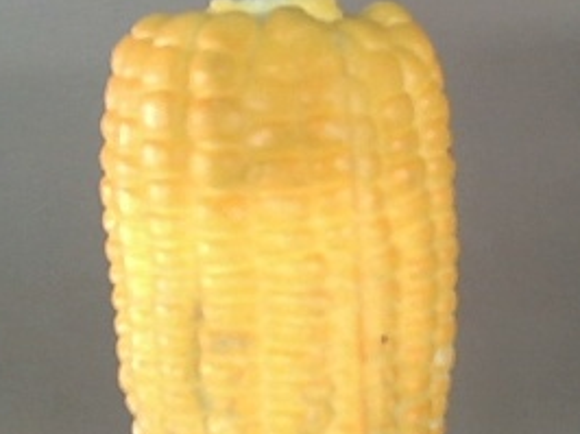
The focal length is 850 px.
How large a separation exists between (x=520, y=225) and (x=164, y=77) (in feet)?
0.808

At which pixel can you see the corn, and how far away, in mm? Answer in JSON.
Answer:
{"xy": [278, 280], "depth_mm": 106}

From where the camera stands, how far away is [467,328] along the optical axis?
0.343 m

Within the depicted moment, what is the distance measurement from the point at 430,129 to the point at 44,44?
9.77 inches

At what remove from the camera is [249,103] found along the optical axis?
0.341 ft

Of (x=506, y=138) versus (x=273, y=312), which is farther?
(x=506, y=138)

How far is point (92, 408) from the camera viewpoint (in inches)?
14.70

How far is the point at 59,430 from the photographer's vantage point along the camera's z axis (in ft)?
1.241

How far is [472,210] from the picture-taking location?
328mm

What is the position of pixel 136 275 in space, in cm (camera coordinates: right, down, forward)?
(-2.0, 0.7, 11.2)

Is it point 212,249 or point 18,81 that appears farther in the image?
point 18,81

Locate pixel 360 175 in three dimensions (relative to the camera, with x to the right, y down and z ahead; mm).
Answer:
(9, -5, 105)

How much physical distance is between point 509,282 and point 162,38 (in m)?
0.253

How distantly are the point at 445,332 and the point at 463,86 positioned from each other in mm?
210

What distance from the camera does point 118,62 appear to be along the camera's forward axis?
0.113 m

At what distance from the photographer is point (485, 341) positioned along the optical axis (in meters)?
0.344

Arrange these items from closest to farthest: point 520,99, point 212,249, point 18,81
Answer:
point 212,249 < point 520,99 < point 18,81

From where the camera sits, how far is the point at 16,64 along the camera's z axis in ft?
1.087
